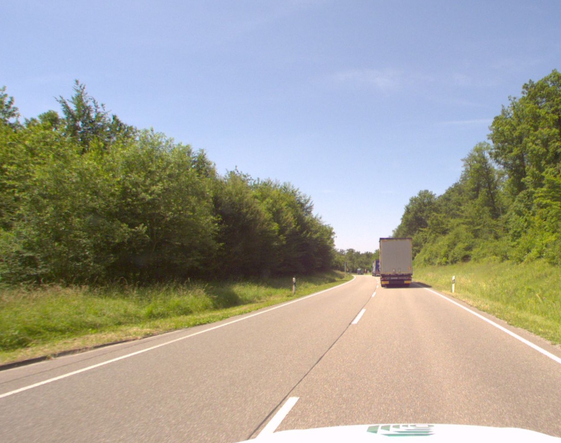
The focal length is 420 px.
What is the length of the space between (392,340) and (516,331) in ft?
10.2

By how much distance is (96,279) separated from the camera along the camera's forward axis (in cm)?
2301

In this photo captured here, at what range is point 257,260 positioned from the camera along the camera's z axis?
128 feet

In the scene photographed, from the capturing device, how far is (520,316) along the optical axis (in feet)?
36.2

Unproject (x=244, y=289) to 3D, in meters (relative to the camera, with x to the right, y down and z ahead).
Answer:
(-1.95, 4.22, 26.89)

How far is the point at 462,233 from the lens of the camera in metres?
62.9

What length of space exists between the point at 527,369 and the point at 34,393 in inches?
262

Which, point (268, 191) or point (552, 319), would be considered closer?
point (552, 319)

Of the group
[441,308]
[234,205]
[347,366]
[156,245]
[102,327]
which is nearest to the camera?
[347,366]

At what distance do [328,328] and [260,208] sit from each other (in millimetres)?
27136

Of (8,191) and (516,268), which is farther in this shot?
(516,268)

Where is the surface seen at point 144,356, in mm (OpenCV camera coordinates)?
(-2366, 2486, 8394)

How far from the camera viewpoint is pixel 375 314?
13.3m

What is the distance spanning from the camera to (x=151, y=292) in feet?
69.7

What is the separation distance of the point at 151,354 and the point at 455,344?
5.86 m

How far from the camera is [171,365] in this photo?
7.39 m

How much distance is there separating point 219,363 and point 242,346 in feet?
5.60

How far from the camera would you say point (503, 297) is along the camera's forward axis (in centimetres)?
1698

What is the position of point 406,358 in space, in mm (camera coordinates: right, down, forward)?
(2065, 2241, 6435)

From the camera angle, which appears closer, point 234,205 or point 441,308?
point 441,308

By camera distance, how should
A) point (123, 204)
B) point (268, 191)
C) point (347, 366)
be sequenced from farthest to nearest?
1. point (268, 191)
2. point (123, 204)
3. point (347, 366)

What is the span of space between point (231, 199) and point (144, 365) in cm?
2448

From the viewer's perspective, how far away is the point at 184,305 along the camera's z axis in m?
18.9
